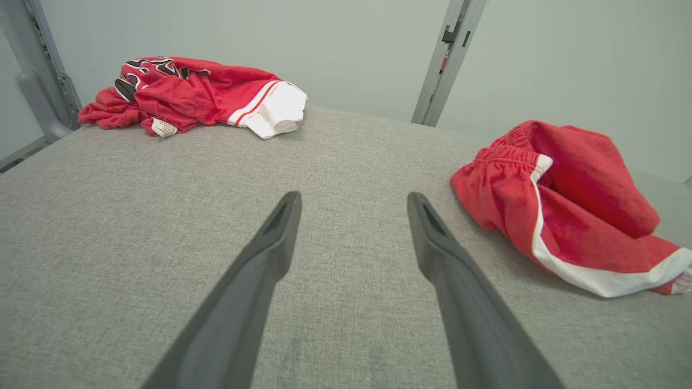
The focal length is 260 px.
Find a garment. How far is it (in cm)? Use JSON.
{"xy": [546, 189], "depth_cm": 22.2}
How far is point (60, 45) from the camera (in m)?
0.635
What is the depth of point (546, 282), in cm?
21.2
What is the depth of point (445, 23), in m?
0.602
